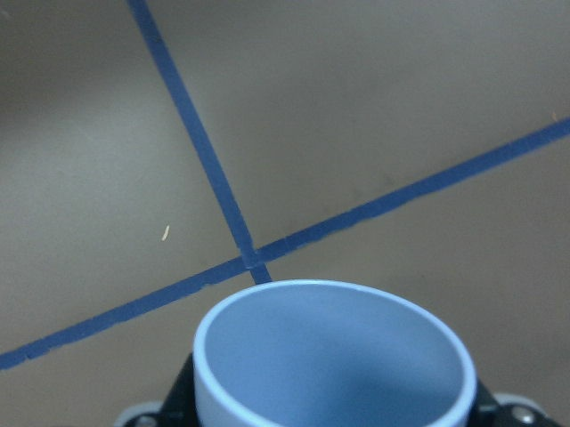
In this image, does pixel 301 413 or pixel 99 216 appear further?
pixel 99 216

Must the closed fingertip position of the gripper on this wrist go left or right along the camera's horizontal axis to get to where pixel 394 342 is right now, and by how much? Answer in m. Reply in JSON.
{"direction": "right", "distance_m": 0.026}

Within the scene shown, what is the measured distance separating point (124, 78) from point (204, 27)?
0.183ft

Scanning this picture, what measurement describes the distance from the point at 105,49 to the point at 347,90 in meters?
0.144

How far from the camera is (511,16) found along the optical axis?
0.244 metres

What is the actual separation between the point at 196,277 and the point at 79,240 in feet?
0.236

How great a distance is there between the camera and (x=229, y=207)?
0.245 meters

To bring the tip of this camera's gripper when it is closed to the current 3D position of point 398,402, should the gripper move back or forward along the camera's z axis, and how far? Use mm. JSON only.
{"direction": "back", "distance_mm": 50}

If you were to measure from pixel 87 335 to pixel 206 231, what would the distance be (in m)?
0.094

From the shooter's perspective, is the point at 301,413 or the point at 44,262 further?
the point at 44,262

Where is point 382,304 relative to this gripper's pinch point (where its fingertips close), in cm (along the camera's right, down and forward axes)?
(2.5, -2.3, 0.1)

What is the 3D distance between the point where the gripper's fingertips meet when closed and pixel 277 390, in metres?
0.020

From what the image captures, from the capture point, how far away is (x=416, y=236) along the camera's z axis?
246 millimetres

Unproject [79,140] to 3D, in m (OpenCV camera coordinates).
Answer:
(-0.121, -0.044, 0.242)

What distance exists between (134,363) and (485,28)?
0.288m

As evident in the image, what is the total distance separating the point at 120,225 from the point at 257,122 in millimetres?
101

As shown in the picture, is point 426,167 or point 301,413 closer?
point 301,413

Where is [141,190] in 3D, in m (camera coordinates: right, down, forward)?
(-0.085, -0.014, 0.244)

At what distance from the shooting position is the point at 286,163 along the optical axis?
0.244 meters

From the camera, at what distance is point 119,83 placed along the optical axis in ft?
0.793

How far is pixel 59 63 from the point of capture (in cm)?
24.1

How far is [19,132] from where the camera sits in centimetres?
24.2

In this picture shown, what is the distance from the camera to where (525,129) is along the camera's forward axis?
0.805 feet

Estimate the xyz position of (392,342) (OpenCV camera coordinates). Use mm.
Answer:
(37, 45, 145)

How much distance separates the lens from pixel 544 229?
0.247 meters
